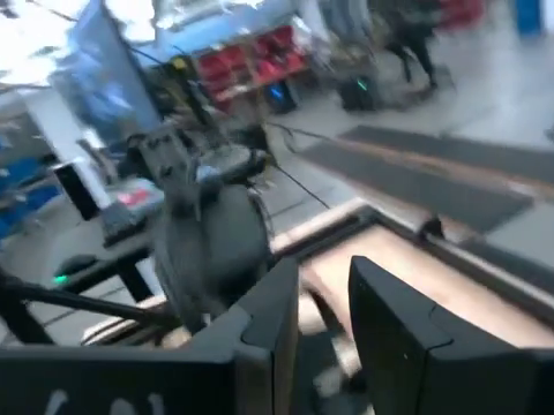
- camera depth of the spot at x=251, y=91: 5.85 m
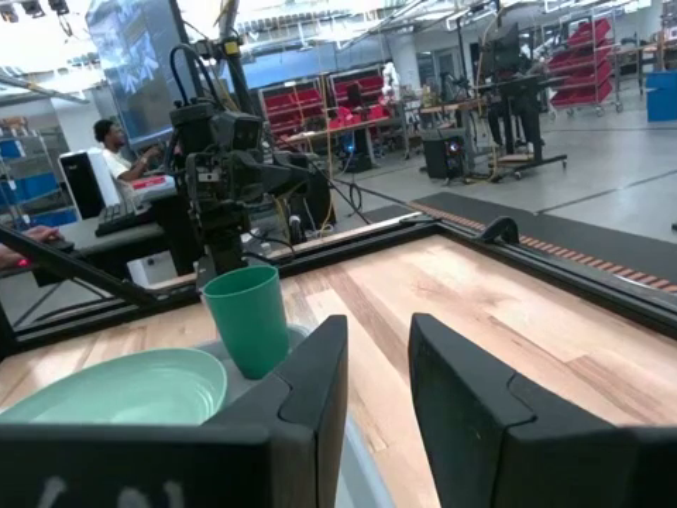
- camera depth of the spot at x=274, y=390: 0.07 m
